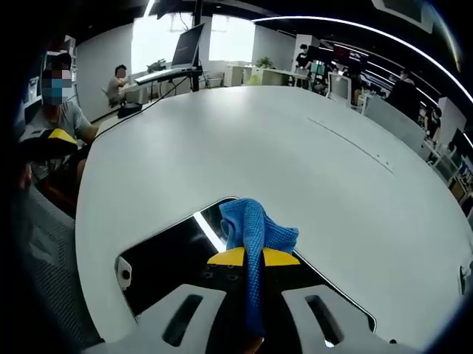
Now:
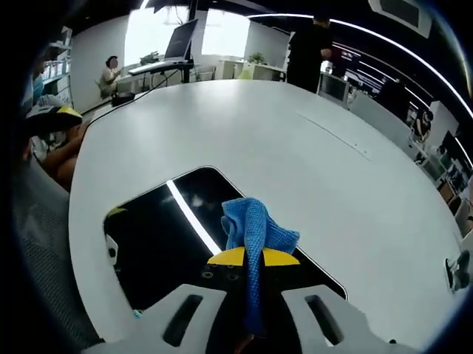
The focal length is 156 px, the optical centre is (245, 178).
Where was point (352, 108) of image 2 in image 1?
[365, 111]
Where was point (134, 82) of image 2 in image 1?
[143, 90]
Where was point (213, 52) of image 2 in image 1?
[221, 58]
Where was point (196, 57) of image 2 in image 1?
[204, 63]
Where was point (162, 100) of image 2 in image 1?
[170, 110]
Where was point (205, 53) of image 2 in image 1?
[212, 59]
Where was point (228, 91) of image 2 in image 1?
[239, 99]
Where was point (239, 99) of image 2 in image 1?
[251, 107]
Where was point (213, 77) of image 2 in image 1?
[222, 83]
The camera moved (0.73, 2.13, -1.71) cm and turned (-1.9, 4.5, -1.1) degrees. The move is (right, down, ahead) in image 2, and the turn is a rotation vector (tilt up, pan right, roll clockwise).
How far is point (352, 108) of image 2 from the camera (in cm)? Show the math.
Same point in image 1: (365, 111)
Lens distortion: too large to triangulate
Estimated depth: about 74.4 cm
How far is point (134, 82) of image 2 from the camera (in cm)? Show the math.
Same point in image 1: (143, 90)
Lens distortion: too large to triangulate
Estimated depth: about 128.4 cm
